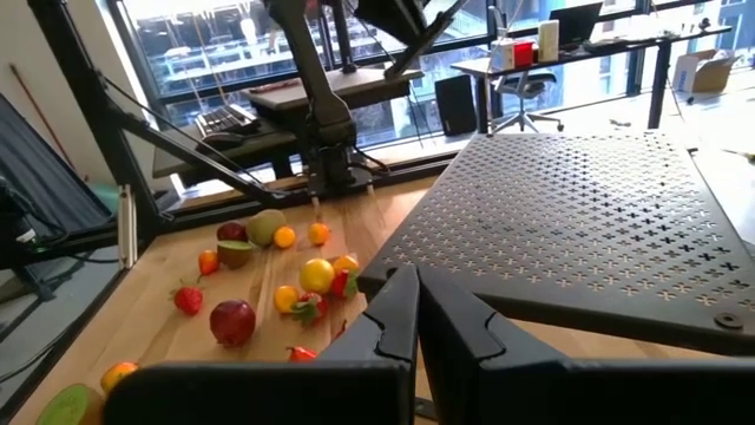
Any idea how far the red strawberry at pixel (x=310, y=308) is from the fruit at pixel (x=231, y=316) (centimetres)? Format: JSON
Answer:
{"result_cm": 8.2}
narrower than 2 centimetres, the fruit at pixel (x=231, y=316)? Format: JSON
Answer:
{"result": false}
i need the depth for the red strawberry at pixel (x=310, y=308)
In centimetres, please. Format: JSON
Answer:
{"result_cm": 41.7}
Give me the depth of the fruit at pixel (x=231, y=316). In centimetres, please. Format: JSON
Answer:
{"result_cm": 39.9}
